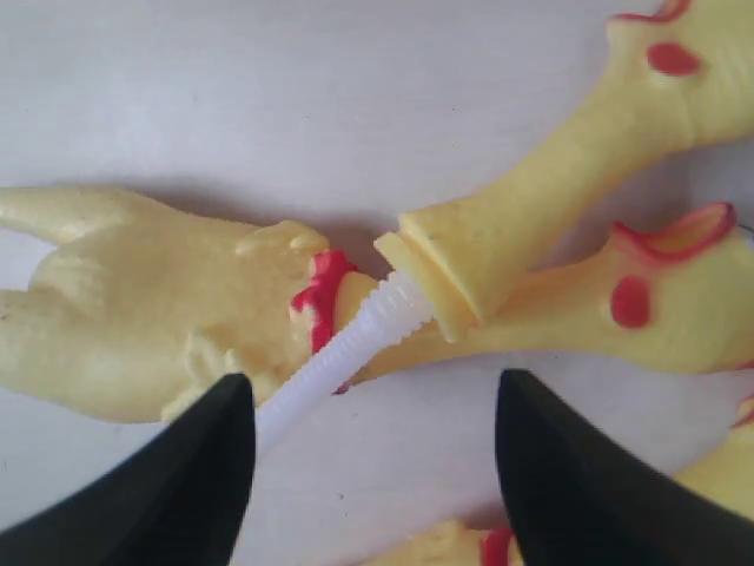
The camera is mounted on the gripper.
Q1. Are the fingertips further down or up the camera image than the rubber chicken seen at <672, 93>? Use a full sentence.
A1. The fingertips are further down in the camera image.

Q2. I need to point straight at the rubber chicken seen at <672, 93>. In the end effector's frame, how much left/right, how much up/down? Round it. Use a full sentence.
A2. It's 8cm to the right and 6cm up in the gripper's frame.

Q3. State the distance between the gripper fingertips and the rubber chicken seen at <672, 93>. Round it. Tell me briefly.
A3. 12cm from the fingertips.

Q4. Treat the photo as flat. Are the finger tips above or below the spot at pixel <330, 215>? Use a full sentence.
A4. In the photo, the finger tips are below the spot at pixel <330, 215>.

